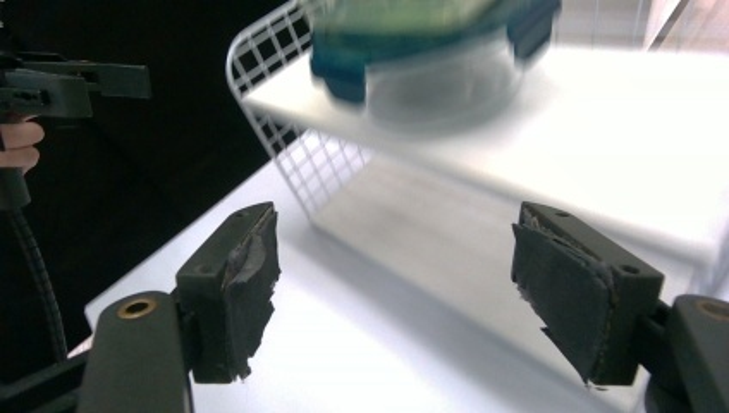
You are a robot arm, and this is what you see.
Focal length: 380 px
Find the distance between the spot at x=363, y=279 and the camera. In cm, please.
43.5 cm
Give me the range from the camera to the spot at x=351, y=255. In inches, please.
18.3 in
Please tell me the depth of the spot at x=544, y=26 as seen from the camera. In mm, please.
200 mm
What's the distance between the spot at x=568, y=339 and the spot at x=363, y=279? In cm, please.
35.8 cm
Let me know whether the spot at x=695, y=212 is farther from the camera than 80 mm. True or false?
True
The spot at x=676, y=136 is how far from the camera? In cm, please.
19.7 cm
